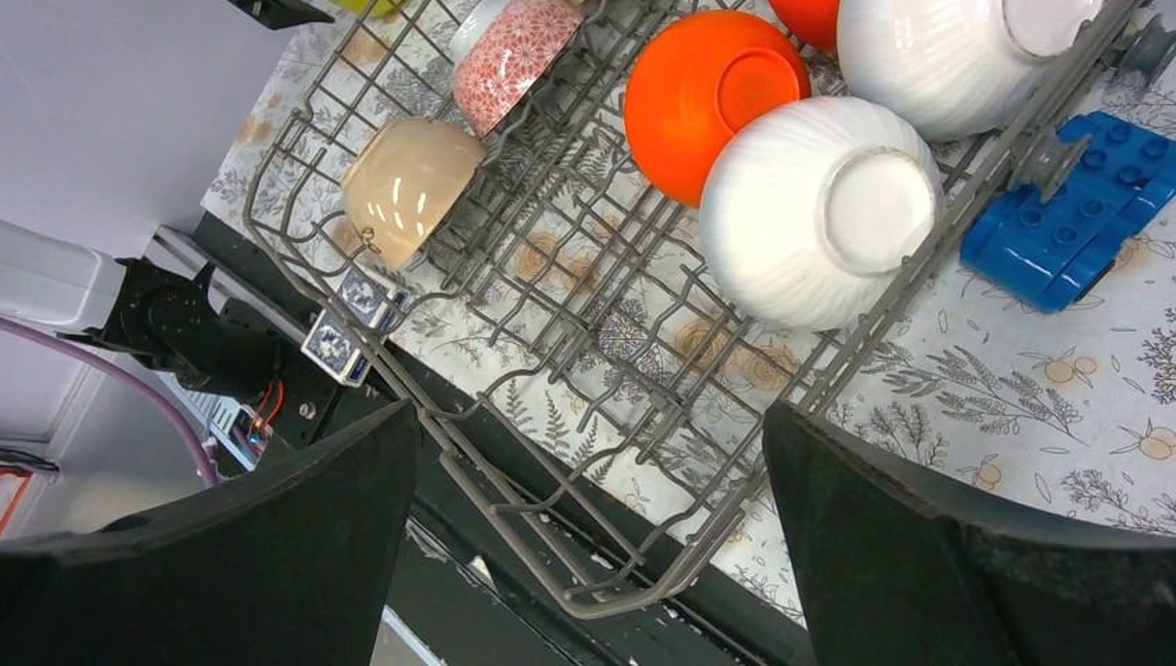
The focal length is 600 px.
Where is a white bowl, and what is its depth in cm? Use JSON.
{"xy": [823, 194], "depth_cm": 25.2}
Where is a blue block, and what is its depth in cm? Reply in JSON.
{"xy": [1043, 249], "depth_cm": 27.4}
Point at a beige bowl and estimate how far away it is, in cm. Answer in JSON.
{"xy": [409, 174], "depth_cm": 39.0}
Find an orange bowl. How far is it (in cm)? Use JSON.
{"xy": [720, 70], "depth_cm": 30.0}
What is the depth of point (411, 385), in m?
0.38
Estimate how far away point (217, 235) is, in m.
0.67
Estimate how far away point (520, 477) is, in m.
0.41
